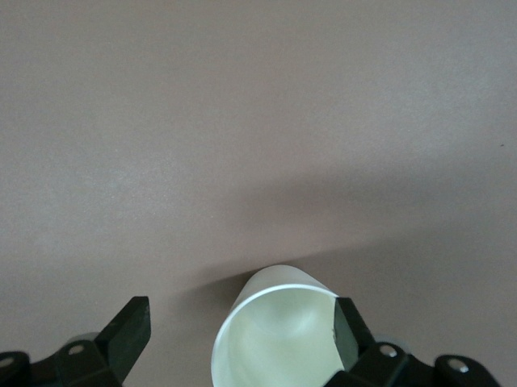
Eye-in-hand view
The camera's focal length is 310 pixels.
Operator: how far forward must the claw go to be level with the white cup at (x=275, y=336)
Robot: Around 56 mm to go.
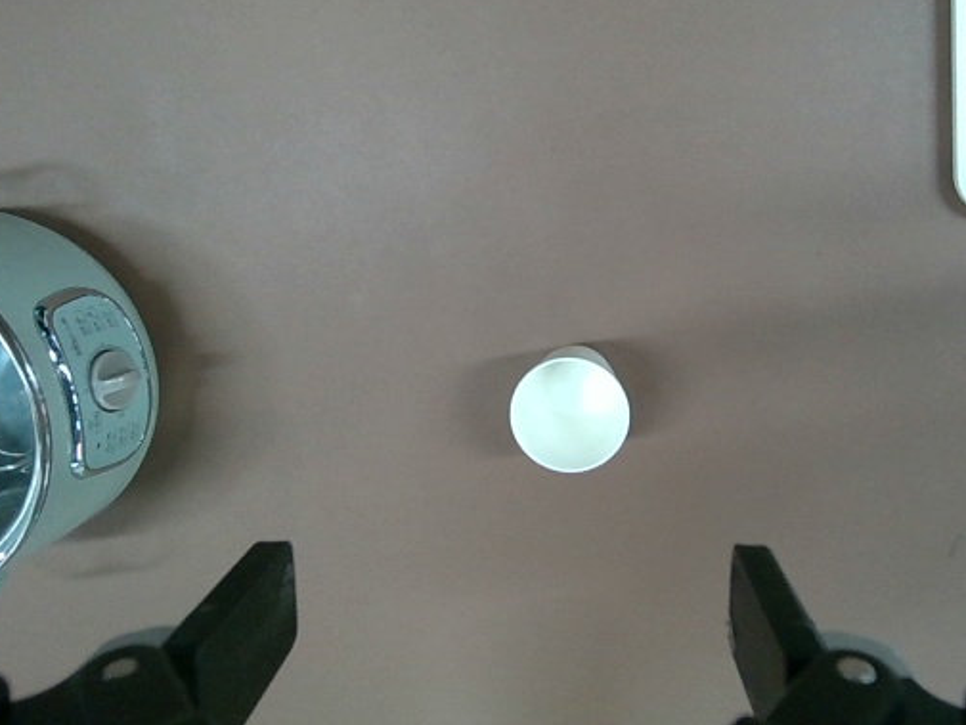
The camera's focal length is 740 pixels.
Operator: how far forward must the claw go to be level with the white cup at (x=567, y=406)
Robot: Around 343 mm to go.
